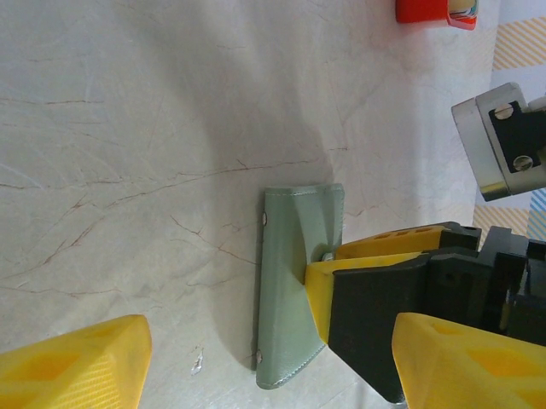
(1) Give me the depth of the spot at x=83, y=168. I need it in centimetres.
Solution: 10.6 cm
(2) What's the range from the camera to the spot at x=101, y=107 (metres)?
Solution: 0.108 m
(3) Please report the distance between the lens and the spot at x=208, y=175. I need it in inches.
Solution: 5.7 in
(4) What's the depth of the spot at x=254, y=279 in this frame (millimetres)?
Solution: 173 mm
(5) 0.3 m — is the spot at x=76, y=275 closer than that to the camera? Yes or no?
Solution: yes
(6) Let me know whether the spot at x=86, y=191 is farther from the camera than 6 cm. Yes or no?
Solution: yes
